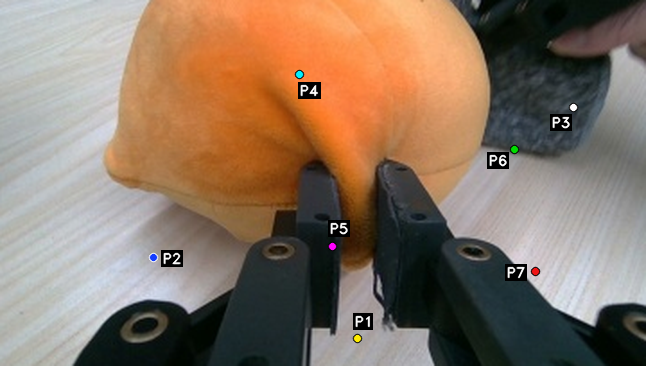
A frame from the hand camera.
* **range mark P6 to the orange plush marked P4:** 7 inches
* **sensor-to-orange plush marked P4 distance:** 4 inches
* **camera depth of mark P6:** 9 inches
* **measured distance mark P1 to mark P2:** 3 inches
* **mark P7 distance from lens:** 7 inches
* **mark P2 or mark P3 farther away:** mark P3
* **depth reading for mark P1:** 6 inches
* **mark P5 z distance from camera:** 3 inches
